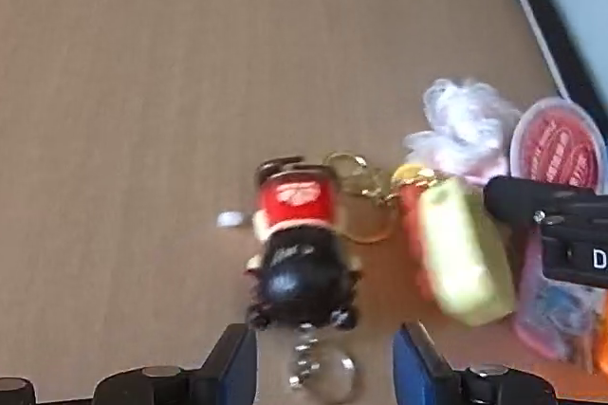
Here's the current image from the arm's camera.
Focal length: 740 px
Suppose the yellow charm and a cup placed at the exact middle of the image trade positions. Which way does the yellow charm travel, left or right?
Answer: Left
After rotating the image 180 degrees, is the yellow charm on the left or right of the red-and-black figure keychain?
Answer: Left
